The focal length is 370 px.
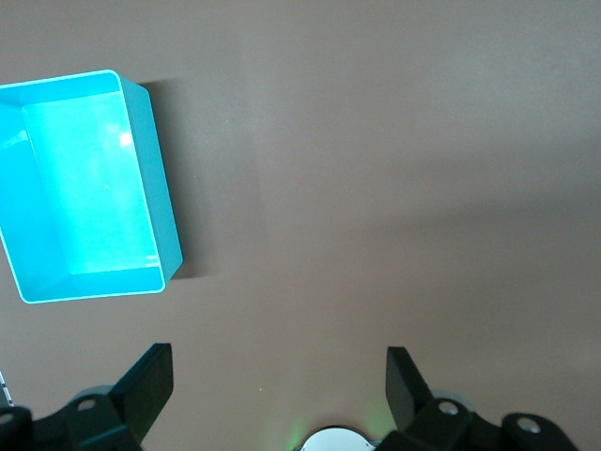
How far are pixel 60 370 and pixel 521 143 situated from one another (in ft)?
3.105

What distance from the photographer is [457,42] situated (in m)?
0.539

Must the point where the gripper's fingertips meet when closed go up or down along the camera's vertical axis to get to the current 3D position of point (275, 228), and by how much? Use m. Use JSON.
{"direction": "up", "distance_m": 0.063}

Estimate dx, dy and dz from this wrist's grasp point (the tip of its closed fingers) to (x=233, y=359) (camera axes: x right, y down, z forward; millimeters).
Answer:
(-124, 187, 532)

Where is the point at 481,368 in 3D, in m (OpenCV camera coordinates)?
(0.330, 0.258, 0.670)

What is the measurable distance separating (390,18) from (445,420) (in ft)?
1.894

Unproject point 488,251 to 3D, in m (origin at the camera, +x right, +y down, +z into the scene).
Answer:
(0.315, 0.037, 0.614)

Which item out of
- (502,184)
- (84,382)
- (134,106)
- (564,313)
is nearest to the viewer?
(134,106)

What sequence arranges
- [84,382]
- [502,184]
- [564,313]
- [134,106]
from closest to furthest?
[134,106]
[502,184]
[564,313]
[84,382]

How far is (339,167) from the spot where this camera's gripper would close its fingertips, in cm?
46.6

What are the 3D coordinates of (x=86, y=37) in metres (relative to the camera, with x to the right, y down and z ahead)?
(-0.341, -0.303, 0.568)

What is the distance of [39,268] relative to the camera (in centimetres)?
61.2

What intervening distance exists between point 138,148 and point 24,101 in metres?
0.230

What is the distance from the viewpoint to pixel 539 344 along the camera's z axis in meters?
0.651

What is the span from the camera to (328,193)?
606mm

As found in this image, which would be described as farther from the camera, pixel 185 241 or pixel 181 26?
pixel 185 241

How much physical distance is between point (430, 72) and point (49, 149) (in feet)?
2.105

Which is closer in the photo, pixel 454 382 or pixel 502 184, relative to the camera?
pixel 502 184

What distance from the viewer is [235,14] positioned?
1.795 ft

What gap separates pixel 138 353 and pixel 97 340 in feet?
0.277

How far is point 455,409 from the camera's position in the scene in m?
0.102

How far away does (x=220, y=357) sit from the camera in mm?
697

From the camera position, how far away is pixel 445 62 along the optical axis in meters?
0.546

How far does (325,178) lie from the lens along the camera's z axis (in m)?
0.601

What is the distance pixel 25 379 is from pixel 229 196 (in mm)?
582

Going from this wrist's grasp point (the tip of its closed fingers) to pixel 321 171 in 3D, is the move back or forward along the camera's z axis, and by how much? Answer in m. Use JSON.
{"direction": "forward", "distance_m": 0.434}

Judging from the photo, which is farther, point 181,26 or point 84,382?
point 84,382
